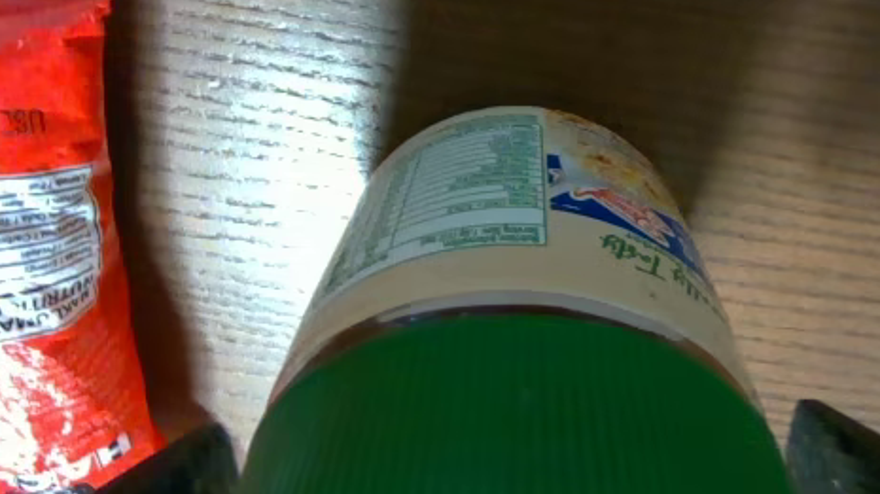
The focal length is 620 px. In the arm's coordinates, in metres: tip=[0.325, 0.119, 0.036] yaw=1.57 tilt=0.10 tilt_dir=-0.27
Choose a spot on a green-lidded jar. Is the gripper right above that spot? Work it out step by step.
Green-lidded jar: at (511, 436)
Spot straight below the gripper: (502, 288)
Error right in the image ≈ 0.002 m
Error up in the image ≈ 0.037 m (measured in the arm's xy plane; from this camera angle, the point appears below the landing spot)
Image right, in the arm's axes = (cos(yaw), sin(yaw)) = (cos(1.57), sin(1.57)) = (0.001, 1.000)
Image up, in the arm's axes = (-sin(yaw), cos(yaw)) = (-1.000, 0.001)
Move = error right · image right + error up · image up = 0.002 · (0.001, 1.000) + 0.037 · (-1.000, 0.001) = (-0.037, 0.002) m
Goal = tip + move = (0.325, 0.119) + (-0.037, 0.002) = (0.288, 0.121) m
Length of the move = √((-0.037)² + 0.002²) = 0.037 m
Lined up (within 0.02 m)? 0.037 ≥ 0.02, so no
